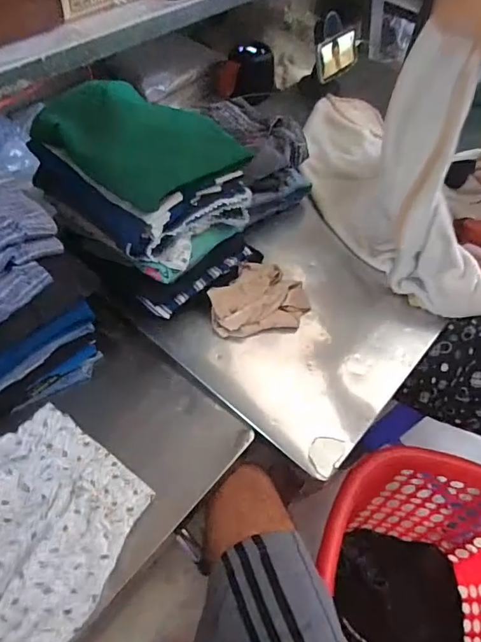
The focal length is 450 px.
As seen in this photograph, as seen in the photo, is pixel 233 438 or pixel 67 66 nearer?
pixel 233 438

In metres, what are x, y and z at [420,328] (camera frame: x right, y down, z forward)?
(0.292, 0.012, 0.731)

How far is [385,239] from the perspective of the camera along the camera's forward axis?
0.797 m

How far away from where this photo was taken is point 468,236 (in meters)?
0.792

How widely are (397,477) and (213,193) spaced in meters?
0.571

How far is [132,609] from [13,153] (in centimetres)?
92.9

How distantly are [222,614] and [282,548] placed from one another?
0.095 m

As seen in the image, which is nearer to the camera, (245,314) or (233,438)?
(233,438)

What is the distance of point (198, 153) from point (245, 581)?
0.509m

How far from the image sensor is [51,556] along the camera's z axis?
469 mm

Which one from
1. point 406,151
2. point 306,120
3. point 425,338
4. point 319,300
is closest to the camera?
point 406,151

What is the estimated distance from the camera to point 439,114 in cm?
58.3

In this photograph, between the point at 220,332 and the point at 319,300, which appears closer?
the point at 220,332

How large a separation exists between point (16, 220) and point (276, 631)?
1.732ft

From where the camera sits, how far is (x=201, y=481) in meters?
0.556

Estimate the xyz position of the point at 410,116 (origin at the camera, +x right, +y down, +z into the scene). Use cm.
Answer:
(23.4, -28.2, 62.5)

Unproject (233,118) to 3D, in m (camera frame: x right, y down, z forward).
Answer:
(-0.012, -0.370, 0.828)

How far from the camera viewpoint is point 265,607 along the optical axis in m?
0.484

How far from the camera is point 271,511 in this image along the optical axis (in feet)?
1.816

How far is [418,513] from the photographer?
0.864 m

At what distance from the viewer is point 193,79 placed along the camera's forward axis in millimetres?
1176

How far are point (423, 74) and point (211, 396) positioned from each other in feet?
1.666

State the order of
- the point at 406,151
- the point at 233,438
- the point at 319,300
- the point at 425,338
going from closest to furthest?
the point at 233,438 < the point at 406,151 < the point at 425,338 < the point at 319,300
